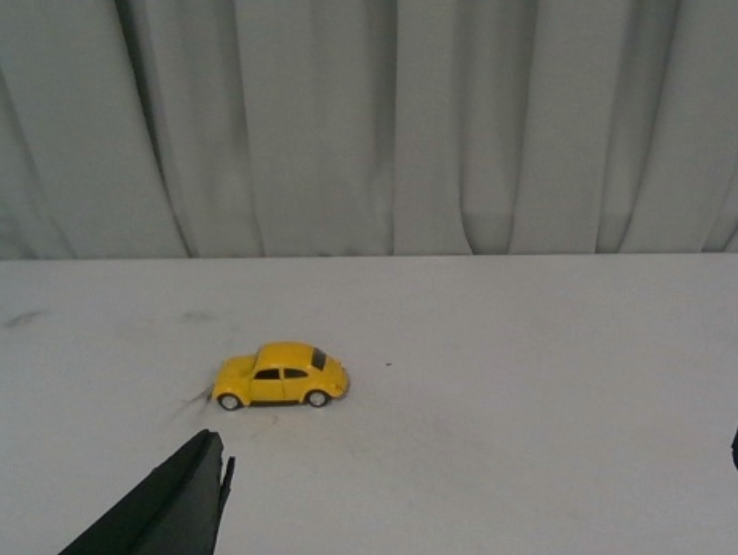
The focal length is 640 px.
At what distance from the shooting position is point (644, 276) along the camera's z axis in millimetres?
641

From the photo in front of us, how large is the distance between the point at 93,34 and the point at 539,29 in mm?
389

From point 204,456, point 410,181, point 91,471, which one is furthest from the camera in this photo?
point 410,181

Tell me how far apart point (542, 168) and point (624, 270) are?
0.474ft

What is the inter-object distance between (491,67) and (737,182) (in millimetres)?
281

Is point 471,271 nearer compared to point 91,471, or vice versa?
point 91,471

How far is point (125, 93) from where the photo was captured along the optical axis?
0.60 metres

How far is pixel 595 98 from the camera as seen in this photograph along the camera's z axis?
1.888 feet

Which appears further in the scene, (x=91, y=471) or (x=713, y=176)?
(x=713, y=176)

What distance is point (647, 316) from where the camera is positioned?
1.915 ft

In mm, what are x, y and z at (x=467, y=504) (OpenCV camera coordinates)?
(64, 147, 405)

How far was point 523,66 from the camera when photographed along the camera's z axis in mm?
581

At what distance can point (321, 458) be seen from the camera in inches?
17.63

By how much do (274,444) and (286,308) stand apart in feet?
0.59

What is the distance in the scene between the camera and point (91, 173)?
654 millimetres

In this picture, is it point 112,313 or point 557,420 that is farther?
point 112,313

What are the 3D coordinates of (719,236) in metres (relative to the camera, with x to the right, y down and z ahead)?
(0.376, -0.044, 0.659)

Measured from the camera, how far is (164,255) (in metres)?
0.70

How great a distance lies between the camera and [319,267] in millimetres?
681

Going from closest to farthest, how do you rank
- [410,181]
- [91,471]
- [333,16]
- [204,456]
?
1. [204,456]
2. [91,471]
3. [333,16]
4. [410,181]

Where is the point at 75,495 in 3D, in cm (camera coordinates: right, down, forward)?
(-19.7, 14.7, 43.1)

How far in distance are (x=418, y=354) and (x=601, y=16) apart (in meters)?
0.33

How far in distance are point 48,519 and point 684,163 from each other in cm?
61.1
